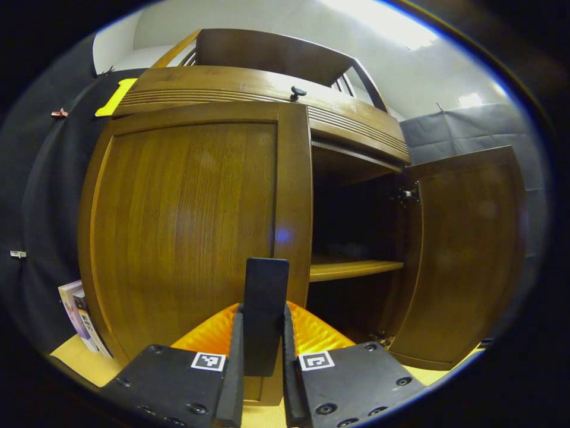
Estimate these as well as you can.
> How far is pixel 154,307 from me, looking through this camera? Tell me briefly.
It's 5.3 inches away.
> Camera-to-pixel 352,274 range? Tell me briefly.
Roughly 12.2 inches from the viewpoint.
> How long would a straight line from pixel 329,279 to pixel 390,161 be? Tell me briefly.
The distance is about 11.2 inches.
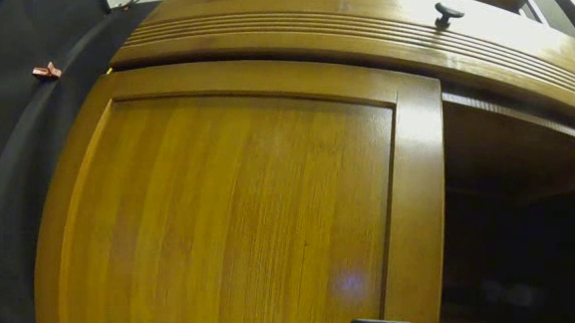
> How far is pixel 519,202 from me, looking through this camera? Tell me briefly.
It's 16.9 inches away.
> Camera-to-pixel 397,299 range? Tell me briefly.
Roughly 6.0 inches from the viewpoint.
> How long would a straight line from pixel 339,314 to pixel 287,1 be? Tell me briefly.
The distance is about 11.4 inches.
